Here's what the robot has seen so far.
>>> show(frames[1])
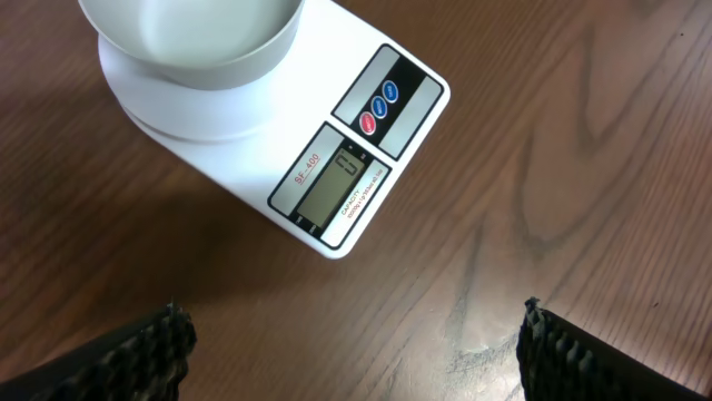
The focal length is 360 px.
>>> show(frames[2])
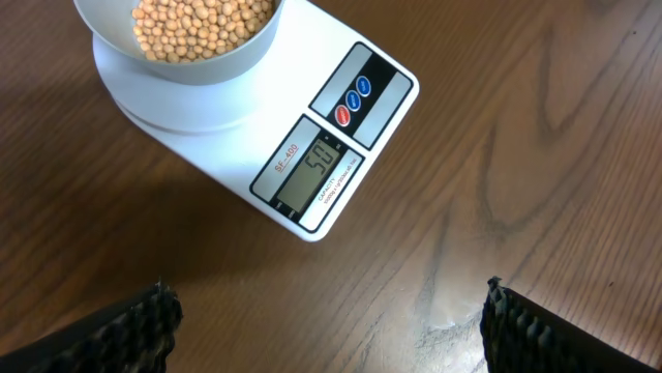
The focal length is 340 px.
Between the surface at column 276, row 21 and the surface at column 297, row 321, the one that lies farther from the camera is the surface at column 297, row 321.
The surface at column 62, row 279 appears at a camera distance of 22.4 centimetres.
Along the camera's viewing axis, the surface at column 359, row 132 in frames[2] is 24.6 centimetres out.
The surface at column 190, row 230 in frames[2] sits 23.8 centimetres from the camera.
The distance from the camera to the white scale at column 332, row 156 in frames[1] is 24.0 centimetres.
